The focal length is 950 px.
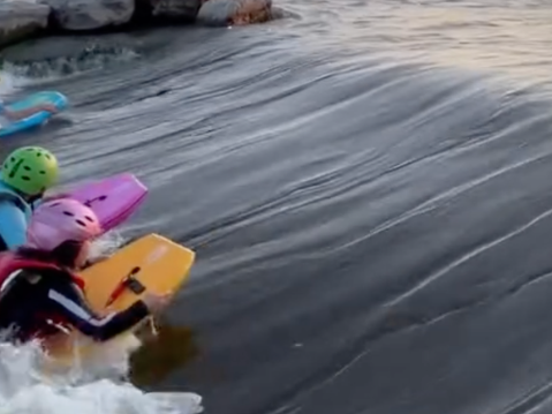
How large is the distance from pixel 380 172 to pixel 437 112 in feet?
5.96

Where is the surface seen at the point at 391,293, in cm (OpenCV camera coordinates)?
(74, 56, 612)

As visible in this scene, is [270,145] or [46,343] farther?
[270,145]

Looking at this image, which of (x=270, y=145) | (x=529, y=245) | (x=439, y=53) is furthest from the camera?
(x=439, y=53)

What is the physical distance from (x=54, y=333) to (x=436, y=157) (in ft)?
14.1

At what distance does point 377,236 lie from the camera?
704 centimetres

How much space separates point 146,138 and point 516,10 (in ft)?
42.2

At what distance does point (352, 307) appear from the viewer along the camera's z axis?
19.7 ft

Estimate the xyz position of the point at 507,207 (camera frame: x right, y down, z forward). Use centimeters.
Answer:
(177, 0, 715)

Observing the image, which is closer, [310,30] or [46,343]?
[46,343]

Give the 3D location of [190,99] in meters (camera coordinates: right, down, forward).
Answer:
(-1.13, -1.46, 13.19)

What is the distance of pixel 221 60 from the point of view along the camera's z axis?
15.4 m

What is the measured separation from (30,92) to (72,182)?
602cm

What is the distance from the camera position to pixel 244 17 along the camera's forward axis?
1870 centimetres

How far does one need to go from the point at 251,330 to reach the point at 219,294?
598mm

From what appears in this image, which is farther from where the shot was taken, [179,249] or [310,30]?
[310,30]

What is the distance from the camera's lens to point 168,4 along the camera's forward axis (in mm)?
19268

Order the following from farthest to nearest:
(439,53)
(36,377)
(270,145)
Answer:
(439,53) > (270,145) > (36,377)

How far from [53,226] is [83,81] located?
10.3 metres

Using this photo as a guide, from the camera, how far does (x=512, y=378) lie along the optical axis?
16.4 feet

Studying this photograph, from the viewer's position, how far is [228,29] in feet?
58.9

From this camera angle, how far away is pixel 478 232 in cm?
681

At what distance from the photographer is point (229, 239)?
292 inches
